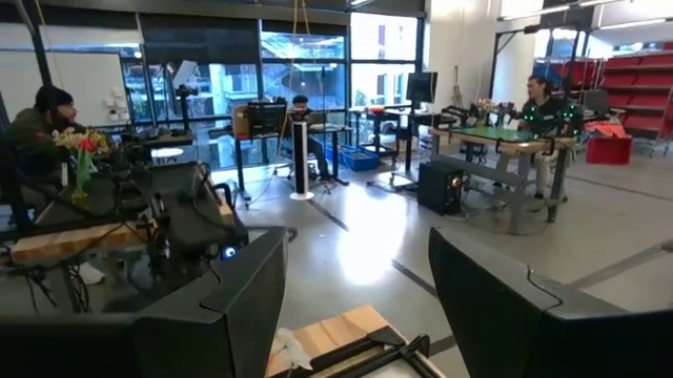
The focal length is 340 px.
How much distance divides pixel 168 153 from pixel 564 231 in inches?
143.51

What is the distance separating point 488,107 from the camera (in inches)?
146.71

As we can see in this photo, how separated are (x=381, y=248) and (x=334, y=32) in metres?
3.71

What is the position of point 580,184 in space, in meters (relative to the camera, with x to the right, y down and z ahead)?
(3.335, -0.008, 4.592)

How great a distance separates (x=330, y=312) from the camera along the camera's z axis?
223.9 cm

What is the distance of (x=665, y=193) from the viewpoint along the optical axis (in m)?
4.14

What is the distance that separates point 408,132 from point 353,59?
164.4 centimetres

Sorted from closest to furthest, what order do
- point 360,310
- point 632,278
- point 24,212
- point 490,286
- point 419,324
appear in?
point 490,286, point 360,310, point 24,212, point 419,324, point 632,278

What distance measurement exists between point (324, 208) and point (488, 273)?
3944 millimetres

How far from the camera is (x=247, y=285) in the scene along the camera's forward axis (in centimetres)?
6.9

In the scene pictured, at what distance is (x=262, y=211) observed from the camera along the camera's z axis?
3986mm

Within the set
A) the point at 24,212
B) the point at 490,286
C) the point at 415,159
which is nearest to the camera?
the point at 490,286

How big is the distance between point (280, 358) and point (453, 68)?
5.46 metres

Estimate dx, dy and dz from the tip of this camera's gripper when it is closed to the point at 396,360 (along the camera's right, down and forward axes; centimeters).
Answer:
(11.8, 34.5, 59.4)

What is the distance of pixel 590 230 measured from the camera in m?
3.26

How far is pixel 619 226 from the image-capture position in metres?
3.32

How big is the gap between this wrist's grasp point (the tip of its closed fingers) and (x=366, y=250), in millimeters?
2986

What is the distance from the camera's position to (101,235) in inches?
52.30

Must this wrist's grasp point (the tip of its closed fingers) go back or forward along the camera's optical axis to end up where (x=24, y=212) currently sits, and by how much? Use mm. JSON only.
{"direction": "forward", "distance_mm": 1236}

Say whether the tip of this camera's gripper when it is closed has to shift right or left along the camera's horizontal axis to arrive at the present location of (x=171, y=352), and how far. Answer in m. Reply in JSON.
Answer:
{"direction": "left", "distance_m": 0.031}

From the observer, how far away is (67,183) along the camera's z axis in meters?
2.04

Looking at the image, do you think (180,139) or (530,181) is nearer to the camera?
(180,139)

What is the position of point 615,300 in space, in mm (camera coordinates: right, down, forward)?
(1866, 772, 2248)

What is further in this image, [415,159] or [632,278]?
[415,159]

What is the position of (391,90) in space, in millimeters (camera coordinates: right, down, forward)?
(962, -1595, 5795)

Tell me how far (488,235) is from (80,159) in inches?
125.08
